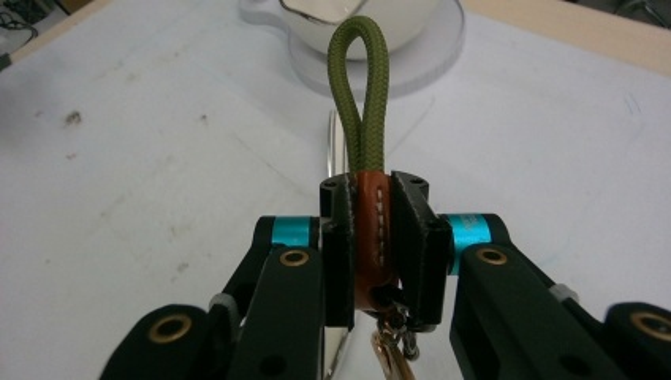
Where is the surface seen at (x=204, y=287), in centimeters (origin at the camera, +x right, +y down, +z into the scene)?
(-9.1, 6.8, 23.9)

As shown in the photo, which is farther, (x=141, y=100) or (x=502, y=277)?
(x=141, y=100)

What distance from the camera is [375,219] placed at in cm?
9.8

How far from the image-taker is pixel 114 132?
1.109ft

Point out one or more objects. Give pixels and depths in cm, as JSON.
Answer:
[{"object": "rust-brown leather wrap", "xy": [375, 230], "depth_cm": 9.7}]

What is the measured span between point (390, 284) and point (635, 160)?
232 millimetres

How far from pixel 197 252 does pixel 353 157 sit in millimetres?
181

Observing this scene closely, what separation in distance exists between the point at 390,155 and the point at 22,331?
29.8 cm

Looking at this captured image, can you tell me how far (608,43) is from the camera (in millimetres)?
294

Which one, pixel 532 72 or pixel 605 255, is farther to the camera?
pixel 532 72

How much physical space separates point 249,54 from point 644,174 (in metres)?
0.35

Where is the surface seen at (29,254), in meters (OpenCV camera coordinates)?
(-0.253, 0.054, 0.282)

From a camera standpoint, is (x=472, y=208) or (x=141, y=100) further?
(x=141, y=100)

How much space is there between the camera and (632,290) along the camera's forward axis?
0.628 feet

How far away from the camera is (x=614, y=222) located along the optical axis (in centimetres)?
21.1

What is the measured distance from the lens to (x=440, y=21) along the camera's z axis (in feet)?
1.02

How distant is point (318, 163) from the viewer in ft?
0.90

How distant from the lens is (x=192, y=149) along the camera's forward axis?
1.004 feet
